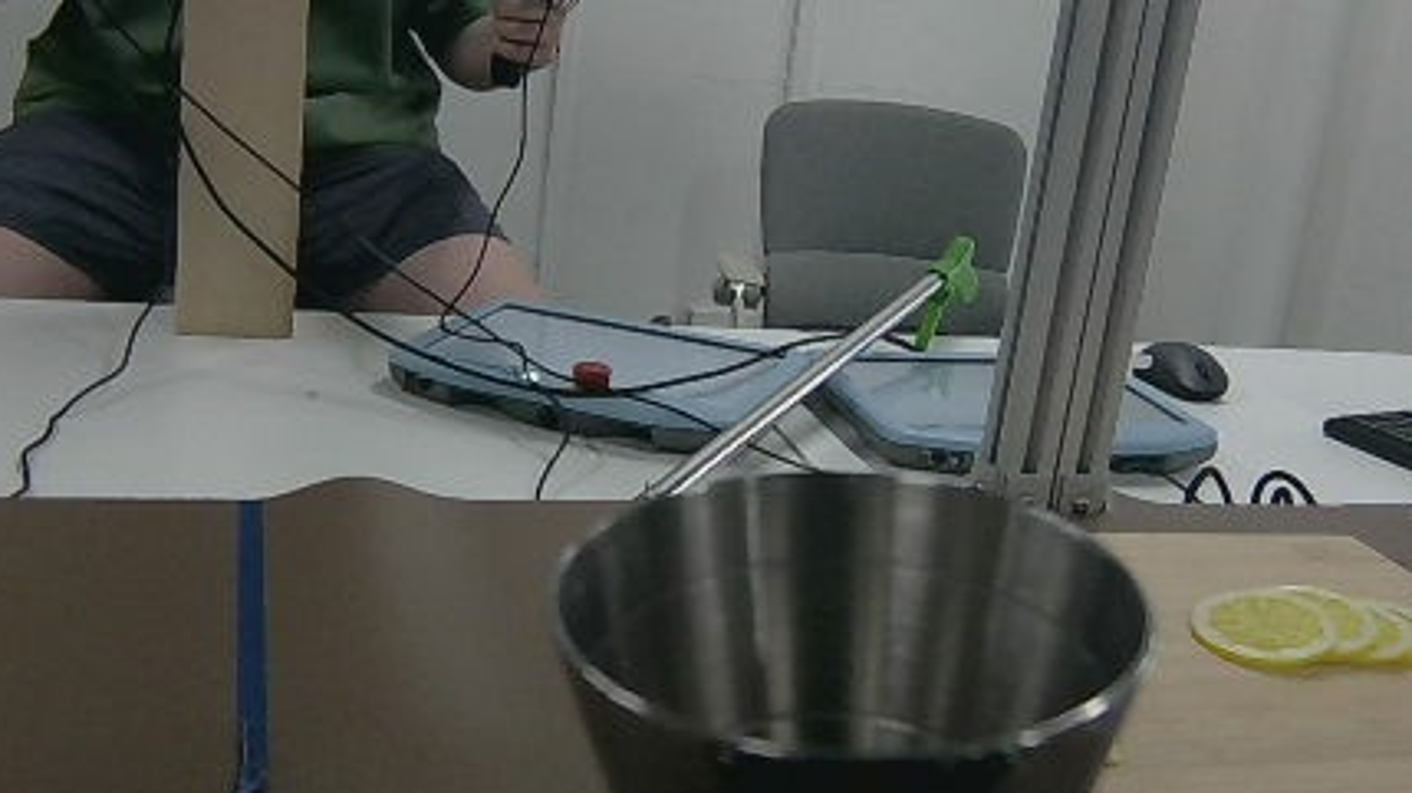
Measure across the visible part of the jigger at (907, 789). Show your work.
Physical size ≈ 5.3 cm
Endpoints: (610, 789), (1087, 789)
Size in the image = 1087 - 610 = 477 px
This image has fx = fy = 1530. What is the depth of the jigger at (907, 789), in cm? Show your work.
Depth = focal length * physical size / size in the image = 1530 * 5.3 / 477 = 17.0 cm
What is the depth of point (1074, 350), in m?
0.769
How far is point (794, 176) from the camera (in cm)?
246.0
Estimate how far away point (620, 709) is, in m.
0.165
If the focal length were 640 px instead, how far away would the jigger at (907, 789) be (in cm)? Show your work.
Depth = focal length * physical size / size in the image = 640 * 5.3 / 477 = 7.1 cm
